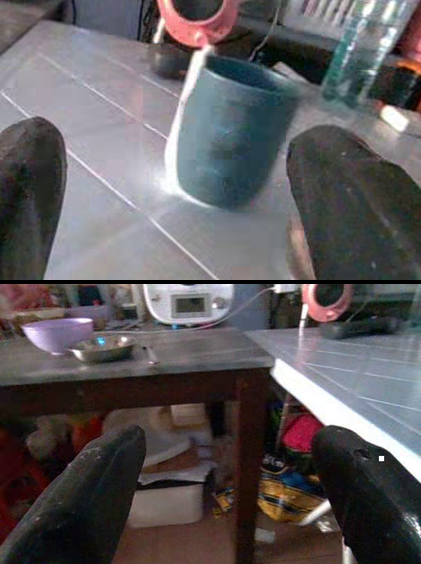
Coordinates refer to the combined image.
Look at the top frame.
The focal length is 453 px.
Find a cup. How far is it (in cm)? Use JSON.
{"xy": [229, 131], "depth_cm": 27.8}
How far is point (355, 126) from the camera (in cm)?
61.6
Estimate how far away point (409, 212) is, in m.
0.066
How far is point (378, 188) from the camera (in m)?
0.071
